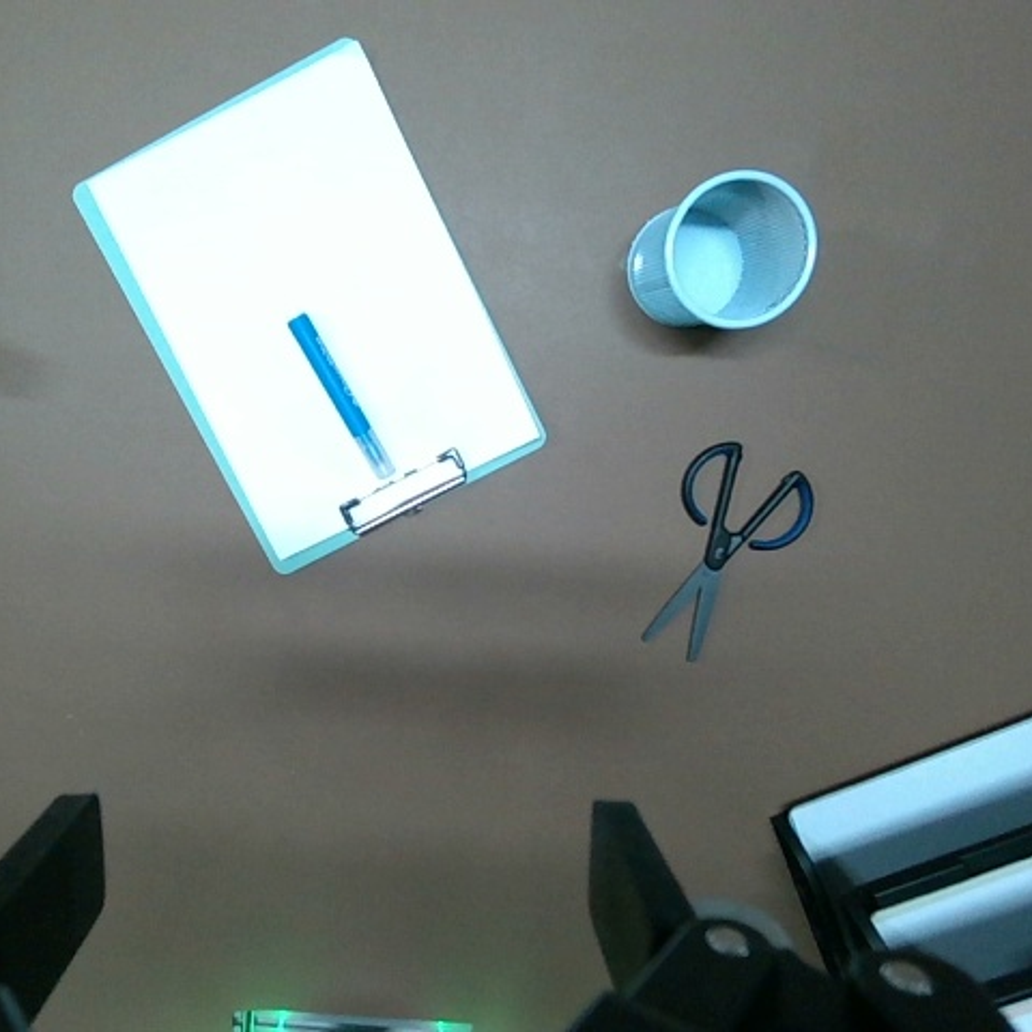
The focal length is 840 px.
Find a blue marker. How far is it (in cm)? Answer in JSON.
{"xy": [302, 323], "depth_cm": 58.0}
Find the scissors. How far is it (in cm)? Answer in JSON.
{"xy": [701, 585], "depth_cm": 61.3}
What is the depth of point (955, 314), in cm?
58.2
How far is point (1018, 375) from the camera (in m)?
0.588
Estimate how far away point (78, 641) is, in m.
0.627
